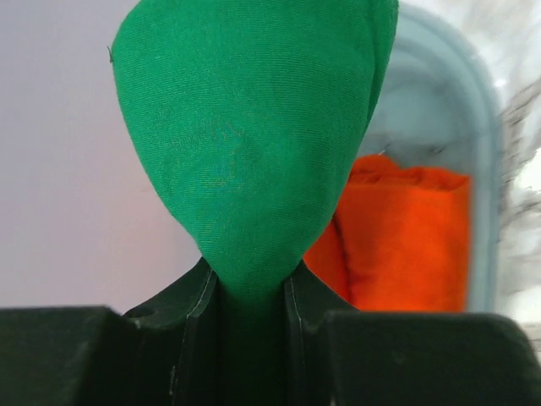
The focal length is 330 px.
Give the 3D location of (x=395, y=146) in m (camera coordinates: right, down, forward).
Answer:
(0.098, -0.048, 0.264)

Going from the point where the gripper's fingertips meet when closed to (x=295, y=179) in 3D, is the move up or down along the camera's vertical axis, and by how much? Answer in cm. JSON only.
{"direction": "up", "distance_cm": 2.7}

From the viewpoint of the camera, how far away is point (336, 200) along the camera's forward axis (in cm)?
11.1

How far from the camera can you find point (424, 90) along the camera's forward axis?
23.6cm

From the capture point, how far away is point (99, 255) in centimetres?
29.8

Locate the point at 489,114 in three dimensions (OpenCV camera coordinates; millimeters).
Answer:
(143, -61, 215)

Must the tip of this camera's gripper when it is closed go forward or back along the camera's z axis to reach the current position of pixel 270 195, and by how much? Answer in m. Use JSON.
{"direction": "back", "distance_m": 0.055}

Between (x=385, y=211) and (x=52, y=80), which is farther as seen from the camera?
(x=52, y=80)

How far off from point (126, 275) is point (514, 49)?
35.7 cm

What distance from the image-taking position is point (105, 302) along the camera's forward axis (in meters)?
0.322

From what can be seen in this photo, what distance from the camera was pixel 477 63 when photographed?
210 millimetres

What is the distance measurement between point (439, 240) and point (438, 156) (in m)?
0.068

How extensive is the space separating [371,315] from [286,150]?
66 mm

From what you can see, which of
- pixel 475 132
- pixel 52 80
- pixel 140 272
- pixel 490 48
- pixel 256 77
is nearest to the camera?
pixel 256 77

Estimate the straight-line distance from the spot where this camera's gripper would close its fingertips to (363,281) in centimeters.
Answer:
13.2

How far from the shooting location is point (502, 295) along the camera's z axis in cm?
25.0

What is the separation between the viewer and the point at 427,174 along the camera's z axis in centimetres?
24.0

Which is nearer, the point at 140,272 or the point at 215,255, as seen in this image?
the point at 215,255

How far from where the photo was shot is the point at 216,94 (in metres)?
0.088

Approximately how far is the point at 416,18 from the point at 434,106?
2.38 inches

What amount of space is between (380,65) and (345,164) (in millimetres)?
40

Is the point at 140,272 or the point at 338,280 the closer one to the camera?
the point at 338,280

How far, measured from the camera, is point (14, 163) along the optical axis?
0.245 meters

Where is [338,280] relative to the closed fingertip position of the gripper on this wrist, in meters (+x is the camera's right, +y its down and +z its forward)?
(0.057, 0.038, 0.108)

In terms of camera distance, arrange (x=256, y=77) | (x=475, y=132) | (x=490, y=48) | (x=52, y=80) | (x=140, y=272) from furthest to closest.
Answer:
(x=140, y=272)
(x=52, y=80)
(x=475, y=132)
(x=490, y=48)
(x=256, y=77)

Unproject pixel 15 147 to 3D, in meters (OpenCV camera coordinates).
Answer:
(-0.191, -0.044, 0.243)

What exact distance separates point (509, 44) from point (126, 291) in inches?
14.59
